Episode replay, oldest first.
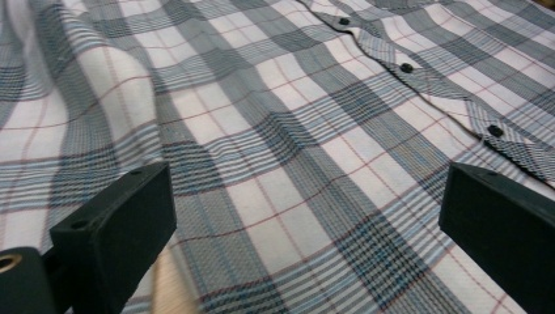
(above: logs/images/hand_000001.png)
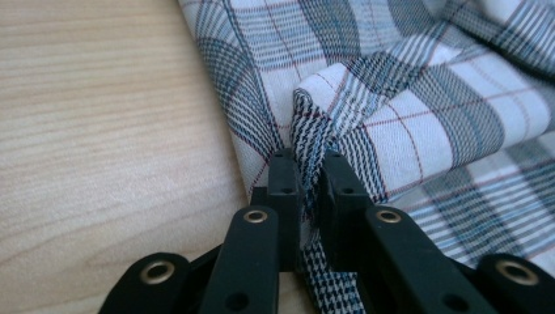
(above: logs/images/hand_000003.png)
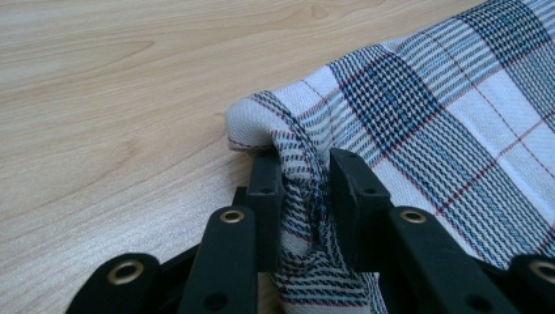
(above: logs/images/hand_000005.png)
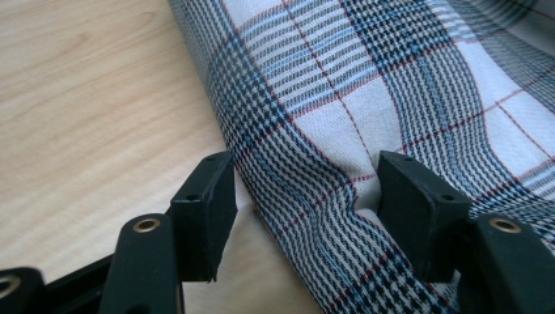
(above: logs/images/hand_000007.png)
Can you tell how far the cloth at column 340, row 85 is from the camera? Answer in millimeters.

105

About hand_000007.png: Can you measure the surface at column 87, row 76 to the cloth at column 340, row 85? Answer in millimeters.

140

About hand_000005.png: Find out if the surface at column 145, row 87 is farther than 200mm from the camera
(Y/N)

N

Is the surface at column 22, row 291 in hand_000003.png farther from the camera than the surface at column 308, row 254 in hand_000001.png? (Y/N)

N

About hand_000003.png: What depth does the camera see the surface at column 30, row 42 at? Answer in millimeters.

133

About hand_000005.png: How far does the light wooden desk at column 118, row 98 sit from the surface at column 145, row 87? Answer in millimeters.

13

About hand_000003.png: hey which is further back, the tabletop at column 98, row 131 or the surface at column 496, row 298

tabletop at column 98, row 131

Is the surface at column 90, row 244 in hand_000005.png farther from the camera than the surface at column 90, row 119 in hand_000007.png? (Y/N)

N

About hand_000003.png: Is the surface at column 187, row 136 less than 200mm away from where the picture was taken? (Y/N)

Y

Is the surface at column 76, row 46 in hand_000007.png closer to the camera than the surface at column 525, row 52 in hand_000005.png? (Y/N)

N

